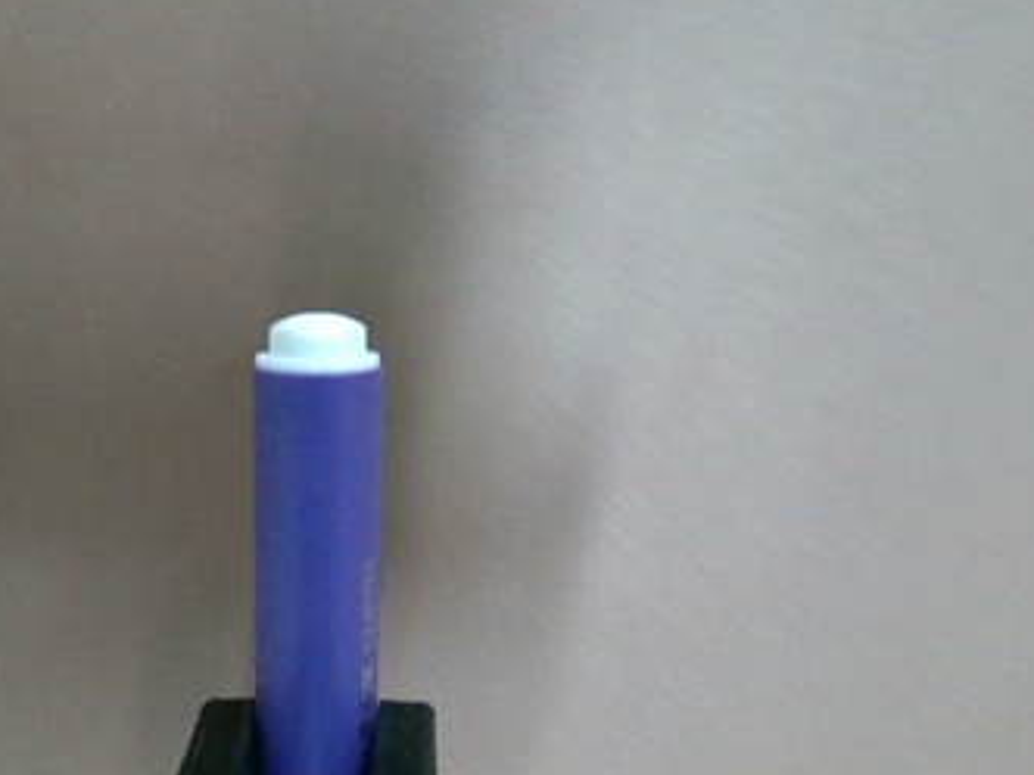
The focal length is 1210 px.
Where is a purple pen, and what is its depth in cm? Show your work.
Location: (313, 589)
Endpoints: (253, 683), (375, 683)
Size in pixels = 375 - 253 = 122 px
Physical size ≈ 1.5 cm
Distance from the camera = focal length · physical size / size in pixels = 1210 · 1.5 / 122 = 14.9 cm
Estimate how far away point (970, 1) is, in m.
0.203
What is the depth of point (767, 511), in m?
0.211
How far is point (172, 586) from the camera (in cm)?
21.3
